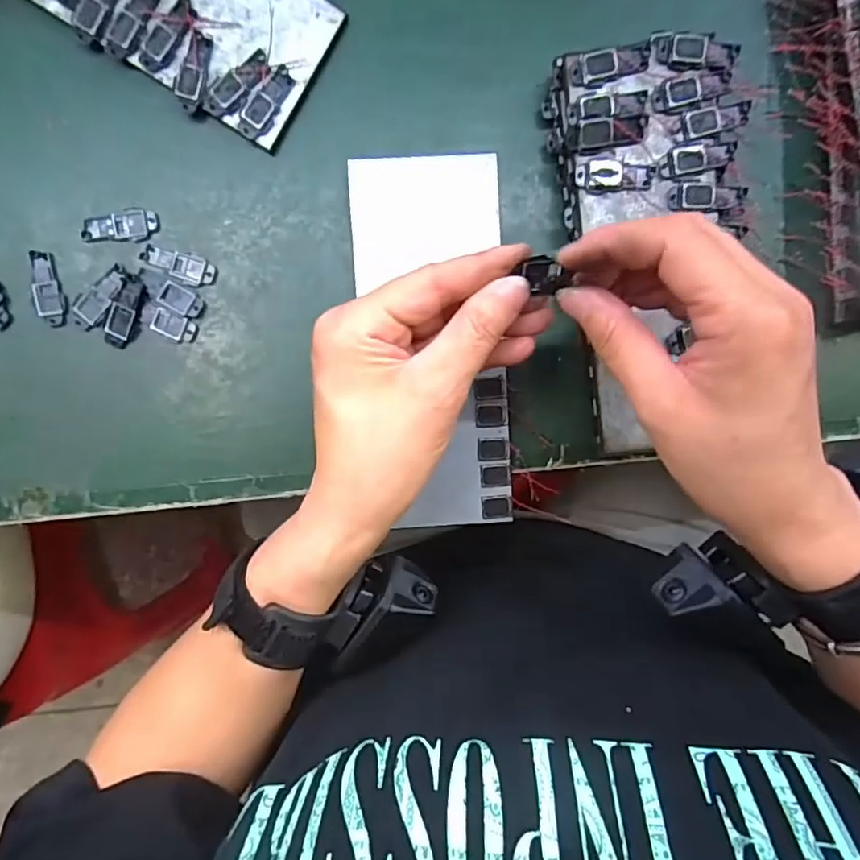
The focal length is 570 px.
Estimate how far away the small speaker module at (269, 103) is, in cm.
29.8
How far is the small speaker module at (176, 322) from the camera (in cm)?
31.0
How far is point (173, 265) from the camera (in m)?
0.306
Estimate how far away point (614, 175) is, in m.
0.283
